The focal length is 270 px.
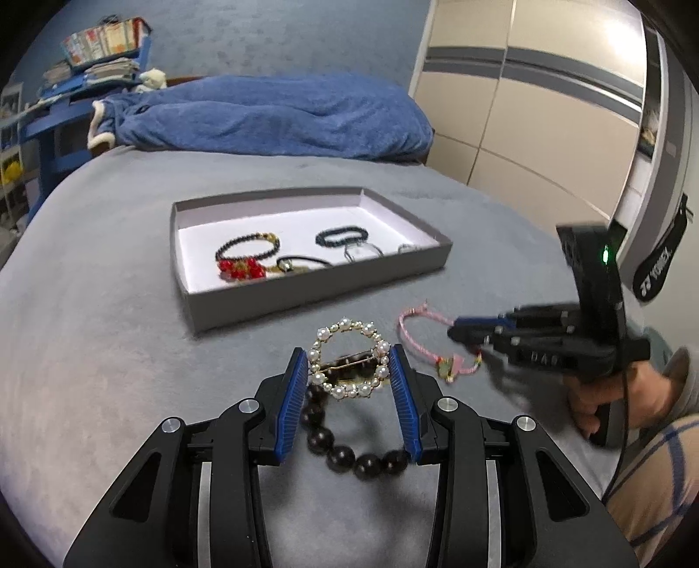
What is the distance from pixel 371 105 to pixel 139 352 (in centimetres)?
113.6

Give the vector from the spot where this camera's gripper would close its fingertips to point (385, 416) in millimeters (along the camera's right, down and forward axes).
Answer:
(22, 44, 21)

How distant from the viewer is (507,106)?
107.0 cm

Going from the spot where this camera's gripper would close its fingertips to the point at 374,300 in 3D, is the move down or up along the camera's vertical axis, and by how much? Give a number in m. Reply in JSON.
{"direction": "up", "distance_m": 0.024}

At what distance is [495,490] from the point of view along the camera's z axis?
0.104 m

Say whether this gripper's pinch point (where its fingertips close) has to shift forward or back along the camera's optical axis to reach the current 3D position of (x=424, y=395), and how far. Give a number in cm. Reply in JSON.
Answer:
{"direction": "back", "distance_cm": 4.5}

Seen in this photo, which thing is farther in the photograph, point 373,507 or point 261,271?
point 261,271

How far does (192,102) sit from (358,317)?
105.0 cm

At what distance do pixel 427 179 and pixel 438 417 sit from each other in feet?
2.954

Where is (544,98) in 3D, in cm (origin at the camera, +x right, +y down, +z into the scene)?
(102.5, -100.5, 86.0)

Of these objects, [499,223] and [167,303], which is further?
[499,223]

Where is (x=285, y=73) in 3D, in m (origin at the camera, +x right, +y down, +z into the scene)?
(-0.418, -1.389, 1.287)

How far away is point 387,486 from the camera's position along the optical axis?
0.114 m

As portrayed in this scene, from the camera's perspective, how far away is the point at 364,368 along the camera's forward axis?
15.0 centimetres

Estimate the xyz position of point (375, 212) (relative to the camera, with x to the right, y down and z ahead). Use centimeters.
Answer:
(4.0, -11.9, 40.6)

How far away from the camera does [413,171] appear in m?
0.920

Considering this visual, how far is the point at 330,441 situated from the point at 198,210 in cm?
29.7

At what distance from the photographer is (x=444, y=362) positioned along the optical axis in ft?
0.617

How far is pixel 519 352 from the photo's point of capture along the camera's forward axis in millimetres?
156

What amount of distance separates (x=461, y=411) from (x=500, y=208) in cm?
85.9

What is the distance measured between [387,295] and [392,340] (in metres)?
0.060

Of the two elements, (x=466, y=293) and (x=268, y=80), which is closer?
(x=466, y=293)

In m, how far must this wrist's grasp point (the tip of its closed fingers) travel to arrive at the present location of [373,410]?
0.049

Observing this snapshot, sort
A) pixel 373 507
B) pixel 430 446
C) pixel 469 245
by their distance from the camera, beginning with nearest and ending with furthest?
pixel 430 446, pixel 373 507, pixel 469 245

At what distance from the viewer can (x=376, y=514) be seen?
0.100 m

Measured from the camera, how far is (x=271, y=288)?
18.6 centimetres

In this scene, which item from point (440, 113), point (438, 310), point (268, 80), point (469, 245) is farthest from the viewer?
point (440, 113)
